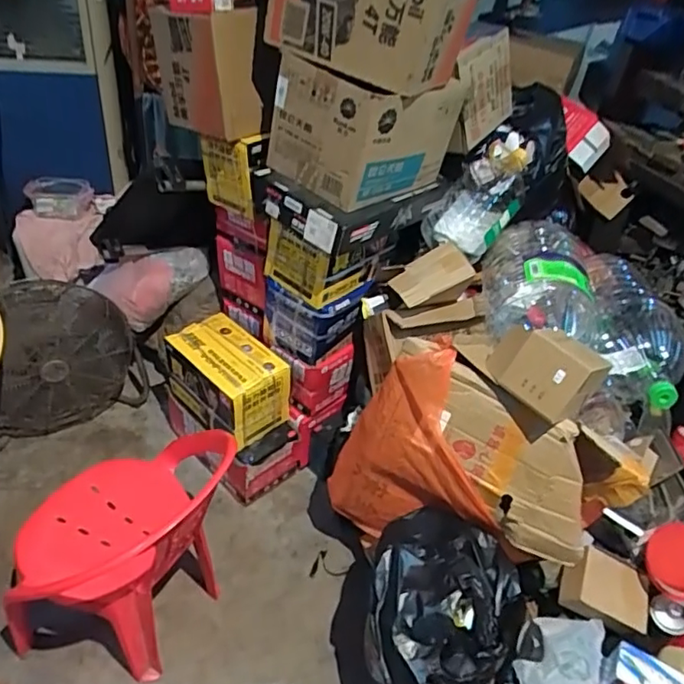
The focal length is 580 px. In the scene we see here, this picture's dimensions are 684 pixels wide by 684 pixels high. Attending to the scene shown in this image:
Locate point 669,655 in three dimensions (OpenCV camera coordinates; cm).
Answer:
(73.6, 70.3, 130.8)

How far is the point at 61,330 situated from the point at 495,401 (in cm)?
137.4

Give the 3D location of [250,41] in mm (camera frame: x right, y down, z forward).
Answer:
(-204, -670, 1300)

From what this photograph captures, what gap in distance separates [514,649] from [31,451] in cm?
145.5

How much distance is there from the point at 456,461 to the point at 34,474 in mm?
1254

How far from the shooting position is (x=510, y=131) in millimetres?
1645

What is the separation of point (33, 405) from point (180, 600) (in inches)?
30.92

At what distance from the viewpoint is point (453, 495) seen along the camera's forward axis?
124.5 cm

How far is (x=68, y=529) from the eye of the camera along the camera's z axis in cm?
126.0

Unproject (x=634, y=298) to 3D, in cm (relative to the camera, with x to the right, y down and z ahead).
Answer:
(78.1, -11.5, 155.6)

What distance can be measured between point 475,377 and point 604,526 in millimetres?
653

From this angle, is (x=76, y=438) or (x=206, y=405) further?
(x=76, y=438)

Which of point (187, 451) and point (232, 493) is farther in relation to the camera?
point (232, 493)

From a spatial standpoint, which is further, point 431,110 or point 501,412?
point 431,110

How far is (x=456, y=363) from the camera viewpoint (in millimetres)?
1178

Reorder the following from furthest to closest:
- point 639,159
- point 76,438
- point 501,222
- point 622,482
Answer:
point 639,159
point 76,438
point 501,222
point 622,482

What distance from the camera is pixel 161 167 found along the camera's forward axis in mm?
1495

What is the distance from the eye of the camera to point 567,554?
1.191m

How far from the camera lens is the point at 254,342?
1656 mm

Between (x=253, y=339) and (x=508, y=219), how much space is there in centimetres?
77.0

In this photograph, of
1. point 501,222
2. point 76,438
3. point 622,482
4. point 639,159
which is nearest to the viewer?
point 622,482

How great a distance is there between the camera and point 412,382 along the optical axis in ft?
3.880

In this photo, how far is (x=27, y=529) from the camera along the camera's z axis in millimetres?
1230
